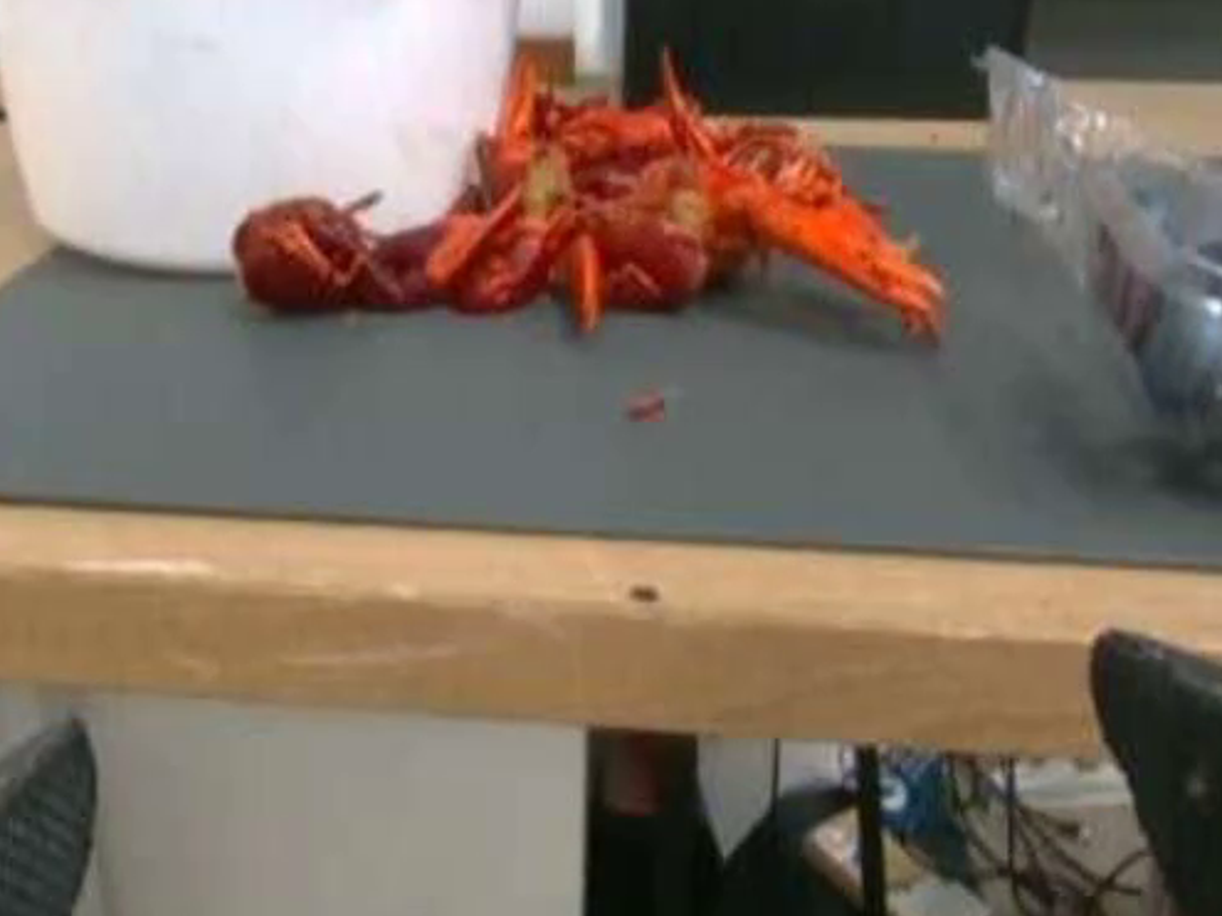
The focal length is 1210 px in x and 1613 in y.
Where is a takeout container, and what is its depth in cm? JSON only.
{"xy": [218, 40], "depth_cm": 39.4}
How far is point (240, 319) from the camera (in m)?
0.398
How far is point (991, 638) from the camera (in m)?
0.247
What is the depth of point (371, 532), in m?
0.283
